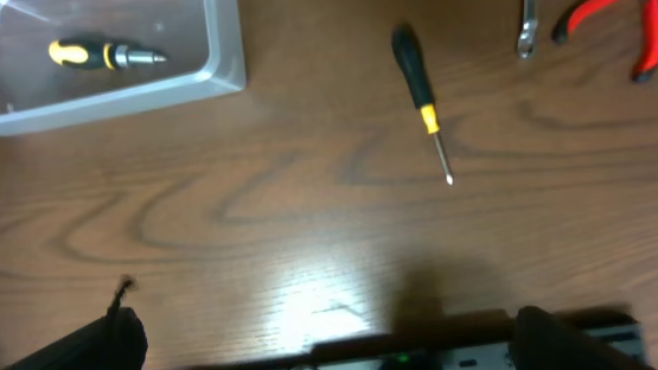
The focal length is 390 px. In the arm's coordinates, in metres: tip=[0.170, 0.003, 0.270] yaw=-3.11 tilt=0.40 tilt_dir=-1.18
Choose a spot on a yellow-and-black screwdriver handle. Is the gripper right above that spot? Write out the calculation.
Yellow-and-black screwdriver handle: at (87, 55)
Where the gripper would land: (368, 218)
Gap right in the image ≈ -0.278 m
Gap up in the image ≈ 0.160 m
Image right, in the arm's axes = (cos(yaw), sin(yaw)) = (cos(-3.11), sin(-3.11)) = (-1.000, -0.032)
Image up, in the arm's axes = (-sin(yaw), cos(yaw)) = (0.032, -1.000)
Move = gap right · image right + gap up · image up = -0.278 · (-1.000, -0.032) + 0.160 · (0.032, -1.000) = (0.283, -0.151) m
New position = tip + move = (0.170, 0.003) + (0.283, -0.151) = (0.453, -0.148) m
Length of the move = √(0.283² + (-0.151)²) = 0.321 m
Lined up (within 0.02 m)? 0.321 ≥ 0.02, so no
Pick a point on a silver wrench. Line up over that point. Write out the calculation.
Silver wrench: at (526, 38)
Where the gripper would land: (368, 218)
Gap right in the image ≈ 0.138 m
Gap up in the image ≈ 0.165 m
Image right, in the arm's axes = (cos(yaw), sin(yaw)) = (cos(-3.11), sin(-3.11)) = (-1.000, -0.032)
Image up, in the arm's axes = (-sin(yaw), cos(yaw)) = (0.032, -1.000)
Move = gap right · image right + gap up · image up = 0.138 · (-1.000, -0.032) + 0.165 · (0.032, -1.000) = (-0.133, -0.169) m
New position = tip + move = (0.170, 0.003) + (-0.133, -0.169) = (0.037, -0.166) m
Length of the move = √((-0.133)² + (-0.169)²) = 0.215 m
Lined up to begin with (within 0.02 m)? 0.215 ≥ 0.02, so no
